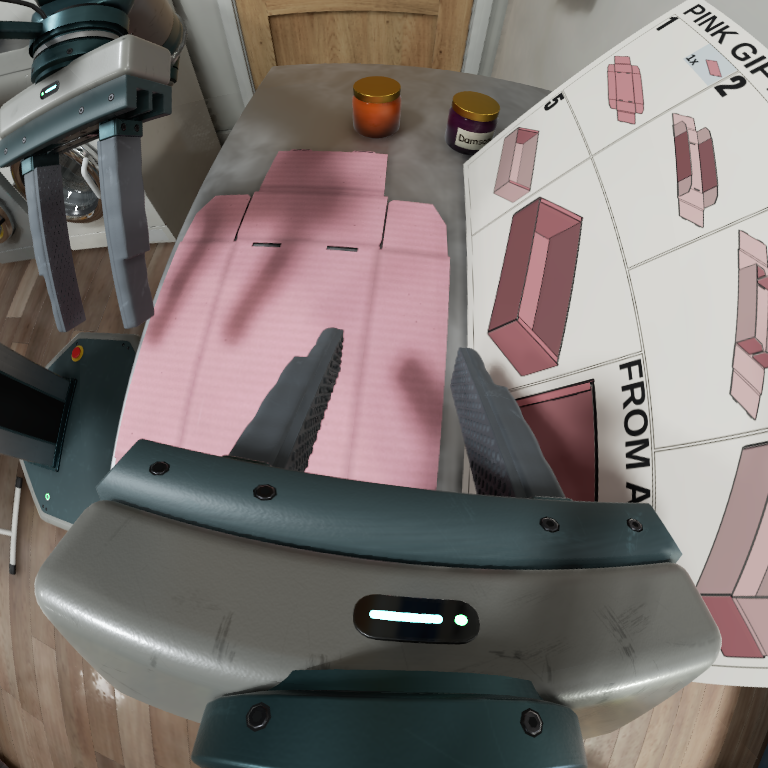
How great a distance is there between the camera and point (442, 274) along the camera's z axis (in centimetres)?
31.7

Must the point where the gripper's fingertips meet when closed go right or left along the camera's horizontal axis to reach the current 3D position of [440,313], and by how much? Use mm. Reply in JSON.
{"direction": "right", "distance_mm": 37}

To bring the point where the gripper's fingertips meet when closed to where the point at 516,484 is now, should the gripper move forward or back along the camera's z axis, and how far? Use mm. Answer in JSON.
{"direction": "back", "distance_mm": 106}

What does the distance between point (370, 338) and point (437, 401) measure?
0.071 meters

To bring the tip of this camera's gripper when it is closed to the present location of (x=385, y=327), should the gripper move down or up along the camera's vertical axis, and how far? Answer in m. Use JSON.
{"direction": "up", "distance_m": 0.030}

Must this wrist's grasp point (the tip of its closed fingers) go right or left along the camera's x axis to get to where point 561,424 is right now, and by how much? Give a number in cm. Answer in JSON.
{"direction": "right", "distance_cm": 9.3}

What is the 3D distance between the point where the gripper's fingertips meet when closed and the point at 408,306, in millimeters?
111

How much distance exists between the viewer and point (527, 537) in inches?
2.71

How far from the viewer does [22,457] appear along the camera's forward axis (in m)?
0.621

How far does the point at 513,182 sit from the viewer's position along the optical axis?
0.284m

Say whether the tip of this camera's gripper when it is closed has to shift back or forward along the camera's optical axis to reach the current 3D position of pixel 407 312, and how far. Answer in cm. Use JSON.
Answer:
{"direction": "forward", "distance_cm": 9.7}

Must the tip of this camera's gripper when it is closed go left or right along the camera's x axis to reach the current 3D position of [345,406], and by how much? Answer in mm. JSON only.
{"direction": "left", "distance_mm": 36}

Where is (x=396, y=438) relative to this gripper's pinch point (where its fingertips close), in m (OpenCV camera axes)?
(0.001, 0.053, 0.066)

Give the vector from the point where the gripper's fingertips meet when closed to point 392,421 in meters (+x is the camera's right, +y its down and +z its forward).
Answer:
(-0.002, 0.041, 0.070)

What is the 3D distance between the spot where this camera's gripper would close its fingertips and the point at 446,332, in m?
0.105

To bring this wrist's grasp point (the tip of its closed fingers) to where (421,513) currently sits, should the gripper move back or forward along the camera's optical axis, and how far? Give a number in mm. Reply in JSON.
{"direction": "back", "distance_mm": 135}

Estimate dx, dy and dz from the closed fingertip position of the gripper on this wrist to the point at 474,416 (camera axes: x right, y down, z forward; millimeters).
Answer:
(28, 27, -57)

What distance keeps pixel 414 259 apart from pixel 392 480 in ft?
0.605

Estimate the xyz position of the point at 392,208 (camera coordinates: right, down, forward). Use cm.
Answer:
(0.8, -16.5, 33.9)

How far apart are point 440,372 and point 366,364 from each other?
56 mm
